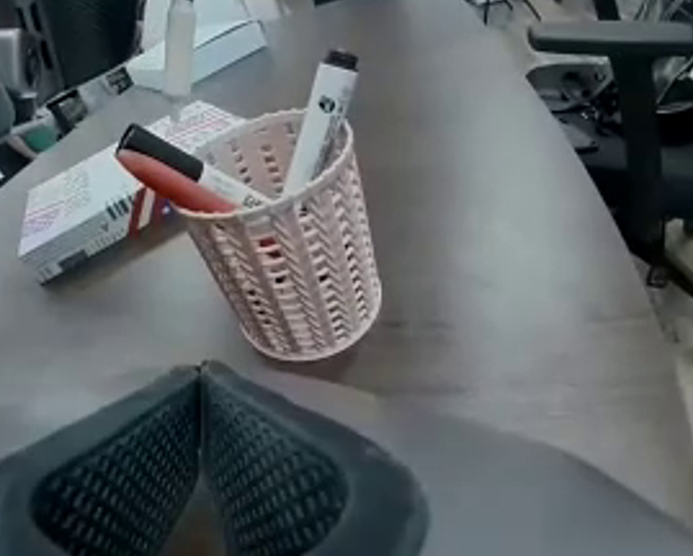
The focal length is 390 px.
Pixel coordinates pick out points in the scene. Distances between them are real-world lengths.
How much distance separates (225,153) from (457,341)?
152 millimetres

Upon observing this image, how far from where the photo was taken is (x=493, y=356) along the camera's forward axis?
0.635 feet

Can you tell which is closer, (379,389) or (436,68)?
(379,389)

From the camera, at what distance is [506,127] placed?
313mm

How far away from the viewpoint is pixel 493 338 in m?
0.200

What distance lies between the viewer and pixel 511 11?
2.673 metres

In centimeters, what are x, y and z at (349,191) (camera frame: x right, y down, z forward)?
(0.2, -3.5, 16.2)

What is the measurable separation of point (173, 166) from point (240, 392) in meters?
0.101

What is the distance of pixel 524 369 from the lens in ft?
0.609

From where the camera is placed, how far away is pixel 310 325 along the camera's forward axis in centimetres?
19.2

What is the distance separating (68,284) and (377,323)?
0.256m

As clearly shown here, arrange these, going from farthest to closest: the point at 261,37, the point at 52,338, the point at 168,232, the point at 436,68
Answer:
the point at 261,37 → the point at 436,68 → the point at 168,232 → the point at 52,338

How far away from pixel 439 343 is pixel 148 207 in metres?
0.261

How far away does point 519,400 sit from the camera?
6.97 inches

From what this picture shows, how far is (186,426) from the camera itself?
100mm

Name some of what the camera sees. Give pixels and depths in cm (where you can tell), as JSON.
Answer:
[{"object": "pink plastic mesh pen holder", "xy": [292, 256]}, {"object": "black cap", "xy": [341, 60], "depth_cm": 15.4}]

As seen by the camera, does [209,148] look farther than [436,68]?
No

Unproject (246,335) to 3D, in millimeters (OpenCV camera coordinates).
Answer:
(-55, 34, 220)
